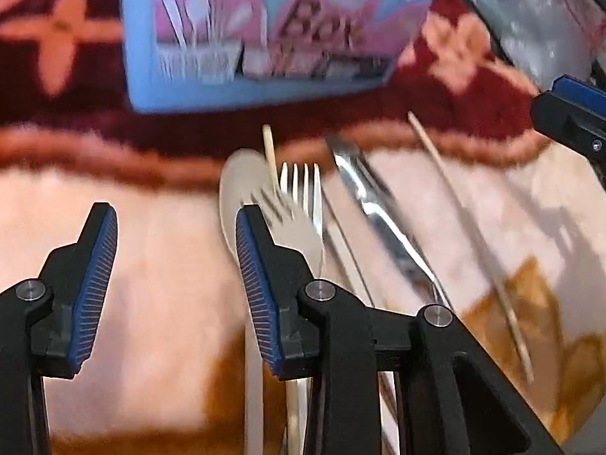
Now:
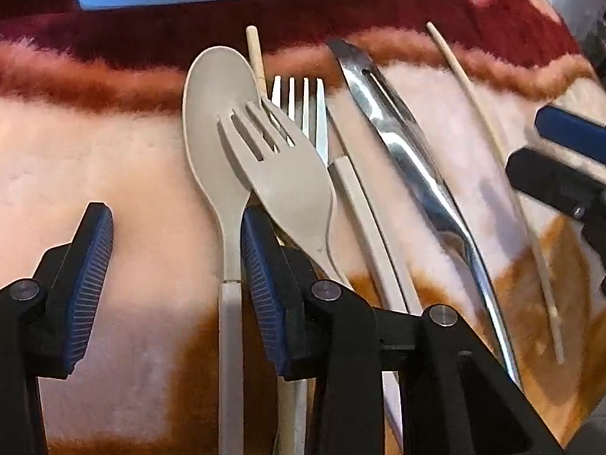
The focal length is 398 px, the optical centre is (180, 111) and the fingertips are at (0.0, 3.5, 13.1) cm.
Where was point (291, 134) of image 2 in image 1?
[294, 210]
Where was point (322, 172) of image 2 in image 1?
[316, 237]
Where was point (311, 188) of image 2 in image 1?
[307, 248]
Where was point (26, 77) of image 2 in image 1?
[97, 164]
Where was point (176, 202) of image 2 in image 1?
[211, 261]
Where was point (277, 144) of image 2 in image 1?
[283, 217]
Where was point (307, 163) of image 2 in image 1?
[305, 230]
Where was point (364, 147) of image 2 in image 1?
[350, 216]
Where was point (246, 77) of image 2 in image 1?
[264, 171]
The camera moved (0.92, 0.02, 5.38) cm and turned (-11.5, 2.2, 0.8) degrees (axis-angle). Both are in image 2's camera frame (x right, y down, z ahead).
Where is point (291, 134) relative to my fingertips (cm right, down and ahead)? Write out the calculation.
In image 1: (294, 210)
Lens distortion: too large to triangulate
Depth by eye ~ 13.0 cm
Right of the camera = (x - centre x) * depth / focal length = (291 - 180) * 13.0 / 398 = 3.6 cm
Down from the camera = (y - centre y) * depth / focal length = (134 - 111) * 13.0 / 398 = 0.8 cm
Offset = (right, down, depth) - fingertips = (3.6, 0.8, 13.0) - (0.0, 3.5, 13.1) = (3.6, -2.7, -0.1) cm
If I closed now, would that point be between the fingertips? no
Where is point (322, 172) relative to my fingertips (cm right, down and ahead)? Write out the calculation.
In image 1: (316, 237)
Lens distortion: too large to triangulate
Depth by eye ~ 12.3 cm
Right of the camera ~ 4.7 cm
Down from the camera ~ 2.0 cm
Offset = (right, down, depth) - fingertips = (4.7, 2.0, 12.3) - (0.0, 3.5, 13.1) = (4.7, -1.5, -0.8) cm
If I closed now, would that point be between the fingertips? maybe
